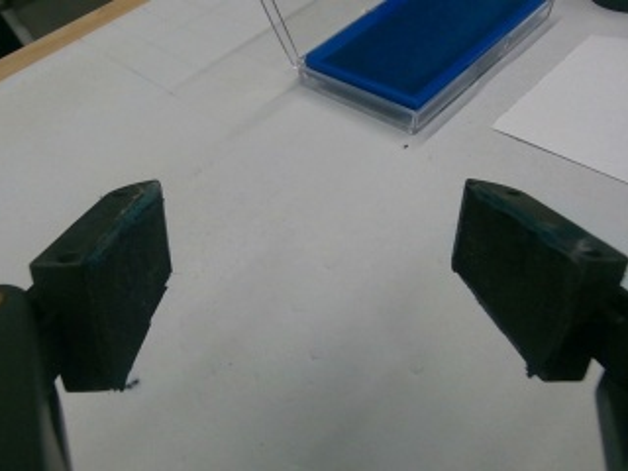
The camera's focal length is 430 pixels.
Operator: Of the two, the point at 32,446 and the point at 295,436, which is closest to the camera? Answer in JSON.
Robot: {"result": "point at 32,446"}
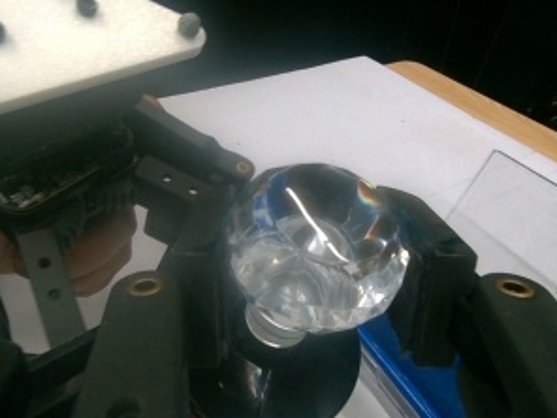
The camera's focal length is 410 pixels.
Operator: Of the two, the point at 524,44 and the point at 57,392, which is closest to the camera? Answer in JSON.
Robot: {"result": "point at 57,392"}
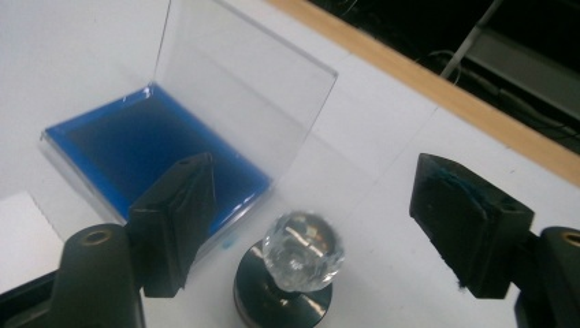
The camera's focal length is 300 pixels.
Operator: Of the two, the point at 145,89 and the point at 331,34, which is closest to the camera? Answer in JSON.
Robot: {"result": "point at 145,89"}
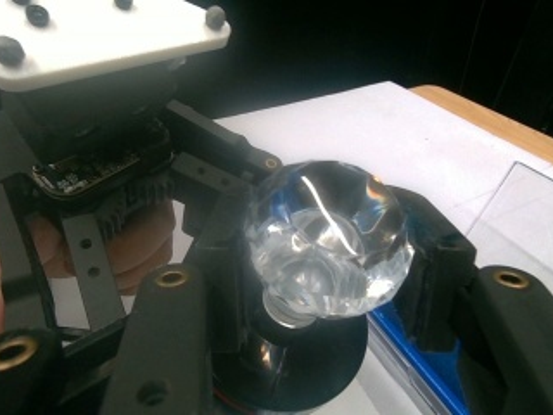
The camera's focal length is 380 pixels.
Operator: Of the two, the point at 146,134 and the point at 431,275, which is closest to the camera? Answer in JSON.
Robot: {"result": "point at 431,275"}
